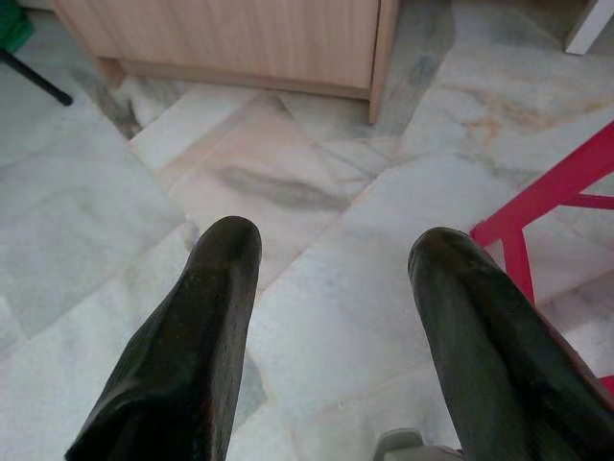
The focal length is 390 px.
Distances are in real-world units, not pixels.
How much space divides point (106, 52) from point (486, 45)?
0.80m

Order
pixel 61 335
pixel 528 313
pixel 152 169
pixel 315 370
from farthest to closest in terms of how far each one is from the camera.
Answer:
pixel 152 169 → pixel 61 335 → pixel 315 370 → pixel 528 313

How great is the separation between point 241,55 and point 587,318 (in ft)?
2.34

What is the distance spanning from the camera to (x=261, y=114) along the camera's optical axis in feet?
2.65

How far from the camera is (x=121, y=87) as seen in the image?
33.98 inches

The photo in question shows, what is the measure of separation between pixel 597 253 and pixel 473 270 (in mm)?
707

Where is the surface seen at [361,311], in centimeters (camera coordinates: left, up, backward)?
(-8.2, -13.0, -61.9)

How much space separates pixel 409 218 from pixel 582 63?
0.54m

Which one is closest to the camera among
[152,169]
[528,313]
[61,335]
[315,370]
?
[528,313]

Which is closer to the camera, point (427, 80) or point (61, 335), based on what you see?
point (61, 335)

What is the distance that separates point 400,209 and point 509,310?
2.104ft

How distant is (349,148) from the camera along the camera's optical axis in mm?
756

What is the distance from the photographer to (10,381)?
62.4cm

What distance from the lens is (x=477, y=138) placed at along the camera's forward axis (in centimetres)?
74.8

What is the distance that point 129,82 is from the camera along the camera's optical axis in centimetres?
86.8

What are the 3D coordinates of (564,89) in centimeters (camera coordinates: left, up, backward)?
(-52.5, 28.9, -79.5)

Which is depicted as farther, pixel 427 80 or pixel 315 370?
pixel 427 80

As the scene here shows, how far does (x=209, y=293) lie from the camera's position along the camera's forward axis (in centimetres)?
6.7

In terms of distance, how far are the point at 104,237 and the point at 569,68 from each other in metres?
1.00

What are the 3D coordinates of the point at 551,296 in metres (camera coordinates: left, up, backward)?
(-0.381, -0.104, -0.609)

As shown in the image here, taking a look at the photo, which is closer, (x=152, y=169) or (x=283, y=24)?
(x=283, y=24)

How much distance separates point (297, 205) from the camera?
0.71m

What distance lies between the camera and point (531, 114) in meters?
0.77
